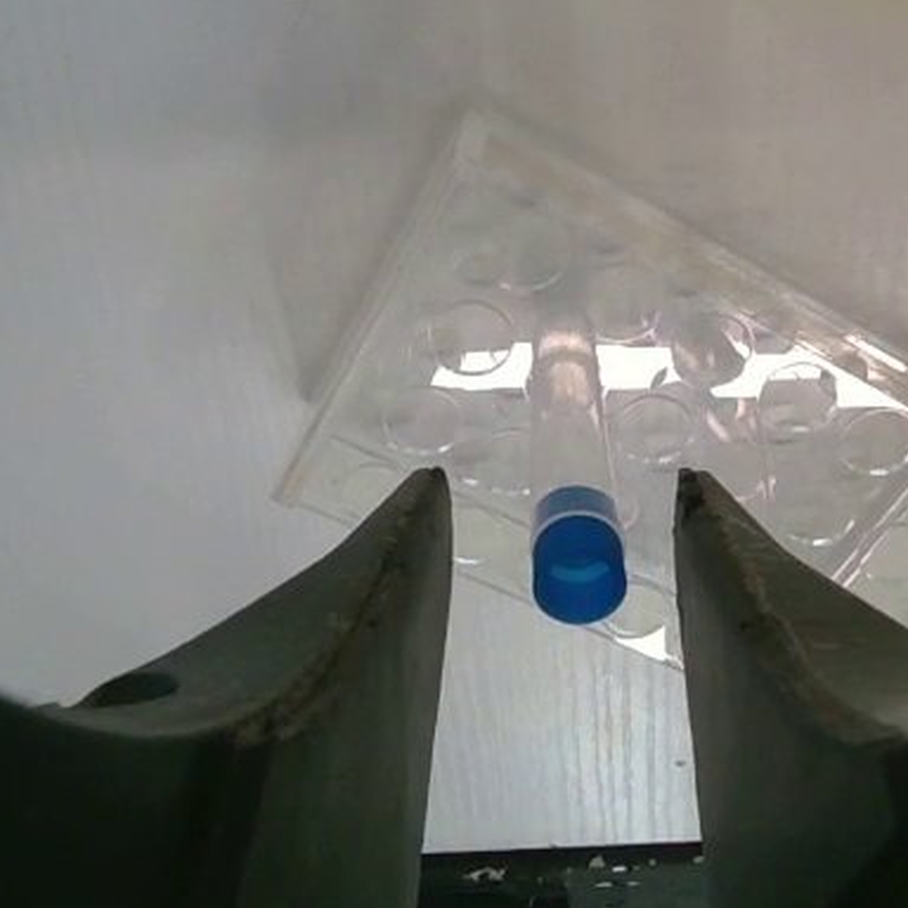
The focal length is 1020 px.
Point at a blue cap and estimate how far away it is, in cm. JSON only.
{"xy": [578, 542], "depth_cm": 16.0}
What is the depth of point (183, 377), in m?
0.218
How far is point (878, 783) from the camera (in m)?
0.048
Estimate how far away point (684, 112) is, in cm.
19.4
